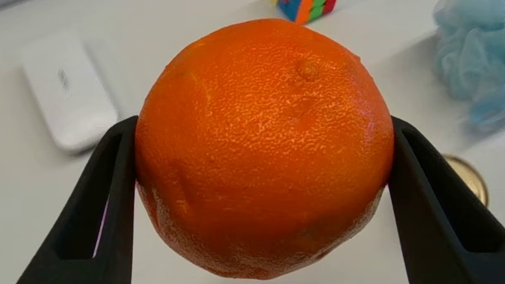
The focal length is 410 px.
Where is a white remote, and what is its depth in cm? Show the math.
Pixel: (75, 102)
Edge pixels: (38, 106), (99, 76)
Size in pixels = sqrt((99 - 38)^2 + (106 - 76)^2) = 68 px
Physical size ≈ 6.2 cm
Distance = focal length * physical size / size in pixels = 410 * 6.2 / 68 = 37.4 cm
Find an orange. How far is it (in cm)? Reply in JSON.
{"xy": [265, 131], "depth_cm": 9.0}
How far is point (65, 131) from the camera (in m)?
0.373
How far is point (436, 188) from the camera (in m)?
0.099
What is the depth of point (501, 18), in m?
0.359
